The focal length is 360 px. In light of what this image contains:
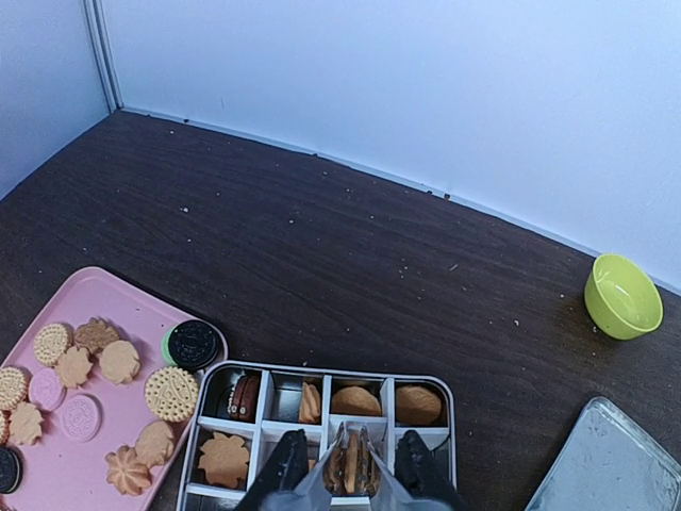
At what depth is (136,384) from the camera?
0.883ft

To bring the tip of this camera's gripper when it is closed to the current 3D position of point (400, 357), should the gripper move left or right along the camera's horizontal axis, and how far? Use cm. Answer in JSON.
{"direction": "right", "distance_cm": 4.9}

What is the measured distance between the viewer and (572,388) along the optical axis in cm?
30.5

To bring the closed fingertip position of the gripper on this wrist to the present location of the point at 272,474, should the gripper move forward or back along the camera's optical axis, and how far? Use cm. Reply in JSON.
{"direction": "back", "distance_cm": 2.3}

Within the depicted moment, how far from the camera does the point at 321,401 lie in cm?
25.1

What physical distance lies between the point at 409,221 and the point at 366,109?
16.8 centimetres

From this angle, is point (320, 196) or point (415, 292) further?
point (320, 196)

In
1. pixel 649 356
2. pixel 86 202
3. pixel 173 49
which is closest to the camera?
pixel 649 356

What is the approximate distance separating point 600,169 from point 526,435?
0.341 m

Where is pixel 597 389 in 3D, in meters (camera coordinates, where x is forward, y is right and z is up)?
(0.303, 0.270, -0.146)

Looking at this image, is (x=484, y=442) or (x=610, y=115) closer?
(x=484, y=442)

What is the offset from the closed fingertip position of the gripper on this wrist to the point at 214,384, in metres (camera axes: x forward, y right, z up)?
(0.148, -0.097, -0.042)

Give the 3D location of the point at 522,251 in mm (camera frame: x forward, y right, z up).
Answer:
(427, 228, 1)

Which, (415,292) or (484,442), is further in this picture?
(415,292)

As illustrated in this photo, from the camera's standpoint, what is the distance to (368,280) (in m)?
0.377

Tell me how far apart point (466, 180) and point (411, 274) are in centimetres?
18.7

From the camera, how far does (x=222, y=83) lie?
0.518 metres

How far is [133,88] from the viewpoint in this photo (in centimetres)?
59.1

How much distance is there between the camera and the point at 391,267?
39.1 centimetres

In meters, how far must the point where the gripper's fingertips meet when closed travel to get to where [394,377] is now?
0.166

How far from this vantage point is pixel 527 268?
40.8cm

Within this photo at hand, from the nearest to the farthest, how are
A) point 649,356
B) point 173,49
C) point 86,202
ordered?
point 649,356
point 86,202
point 173,49

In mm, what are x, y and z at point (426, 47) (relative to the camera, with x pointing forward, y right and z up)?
(378, 96, 246)

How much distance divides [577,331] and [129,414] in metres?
0.467

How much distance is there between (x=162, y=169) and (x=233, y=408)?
0.386m

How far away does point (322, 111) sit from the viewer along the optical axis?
1.619 feet

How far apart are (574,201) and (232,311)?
456 mm
